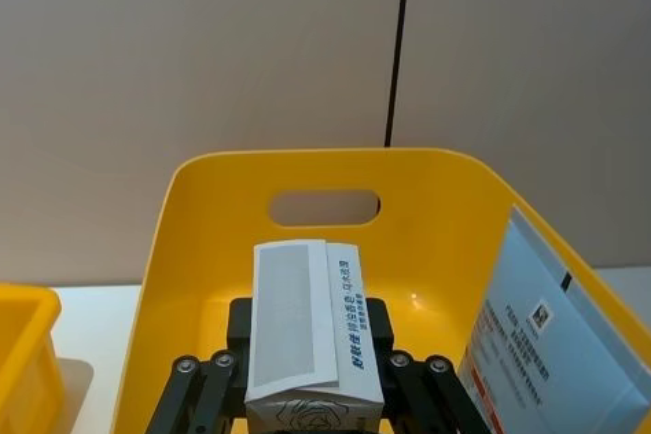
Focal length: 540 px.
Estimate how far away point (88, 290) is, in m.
0.424
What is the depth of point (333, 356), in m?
0.142
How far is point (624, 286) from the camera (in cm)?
43.5
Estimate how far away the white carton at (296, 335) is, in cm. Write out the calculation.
Actual span ≈ 3.3 cm
Opposite edges: (251, 336), (372, 335)
Span in the image = √((372 − 251)² + (336 − 335)²) = 121 px
Depth = focal length × actual span ÷ span in the image = 540 × 3.3 ÷ 121 = 14.7 cm
